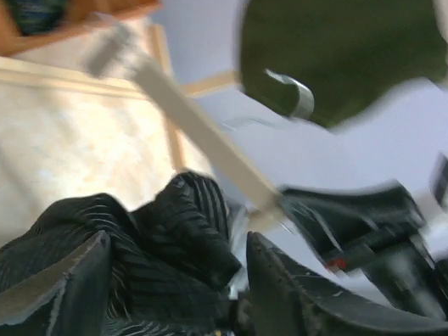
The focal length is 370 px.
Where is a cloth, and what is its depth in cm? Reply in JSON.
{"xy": [354, 41], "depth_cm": 36.8}
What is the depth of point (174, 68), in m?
0.796
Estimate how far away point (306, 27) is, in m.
0.390
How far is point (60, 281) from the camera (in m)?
0.092
